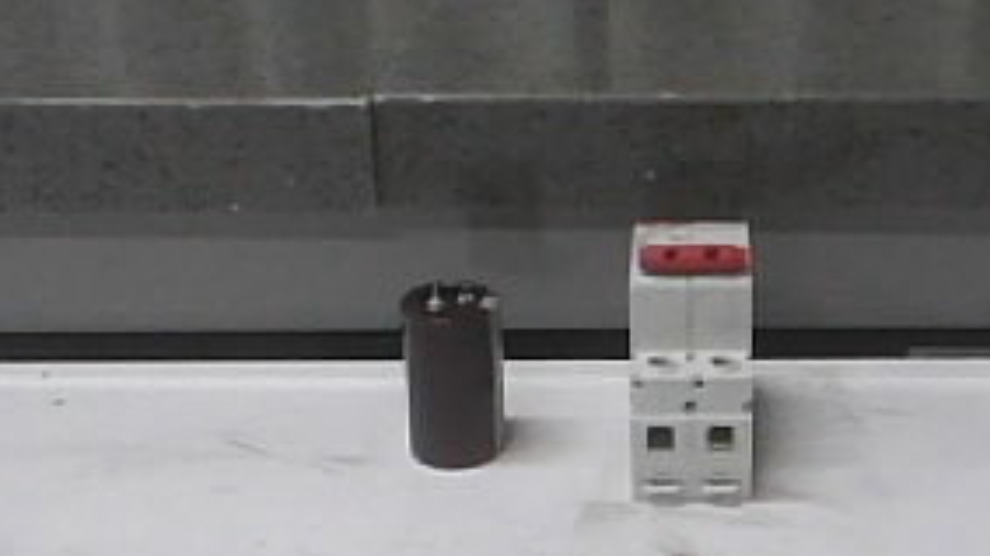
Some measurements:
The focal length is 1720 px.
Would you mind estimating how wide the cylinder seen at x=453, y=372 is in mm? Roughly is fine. around 28 millimetres
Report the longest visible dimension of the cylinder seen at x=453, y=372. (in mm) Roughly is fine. around 58 millimetres
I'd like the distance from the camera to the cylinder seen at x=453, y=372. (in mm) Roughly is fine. around 517 millimetres
